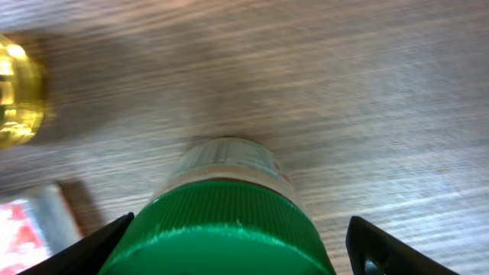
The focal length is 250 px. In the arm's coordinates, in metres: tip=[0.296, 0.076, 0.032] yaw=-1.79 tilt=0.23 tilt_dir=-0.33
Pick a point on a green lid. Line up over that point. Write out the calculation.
Green lid: pixel (221, 228)
Spot straight below the gripper: (240, 183)
Gap right in the image ≈ -0.006 m
Gap up in the image ≈ 0.020 m, ignoring height (the point only appears below the landing spot because of the viewpoint)
Image right, in the arm's axes = (cos(yaw), sin(yaw)) = (cos(-1.79), sin(-1.79)) = (-0.217, -0.976)
Image up, in the arm's axes = (-sin(yaw), cos(yaw)) = (0.976, -0.217)
Move = gap right · image right + gap up · image up = -0.006 · (-0.217, -0.976) + 0.020 · (0.976, -0.217) = (0.021, 0.002) m
Goal = tip + move = (0.296, 0.076) + (0.021, 0.002) = (0.317, 0.078) m
Length of the move = √(0.021² + 0.002²) = 0.021 m
Already lined up (within 0.02 m)? 0.021 ≥ 0.02, so no
